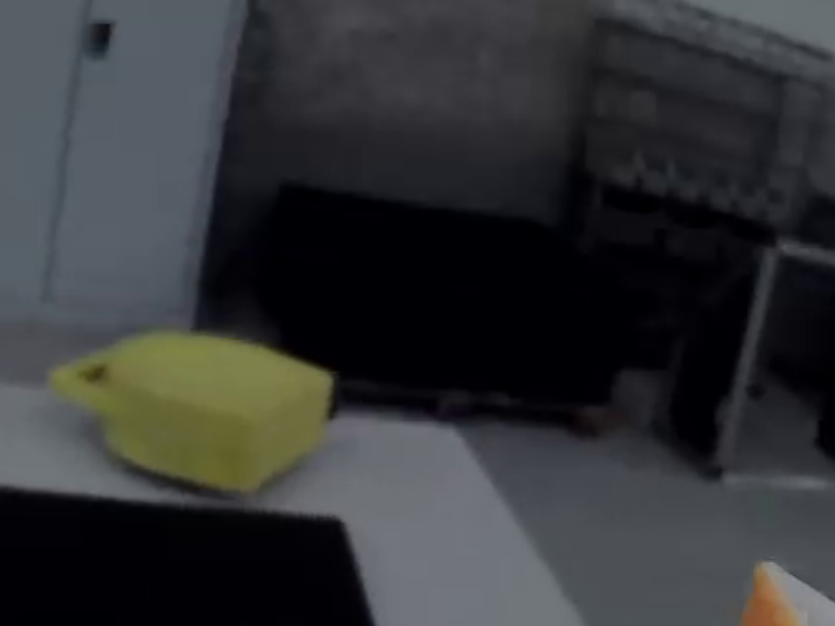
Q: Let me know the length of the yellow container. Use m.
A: 0.260 meters.
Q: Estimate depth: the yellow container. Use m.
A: 0.928 meters.
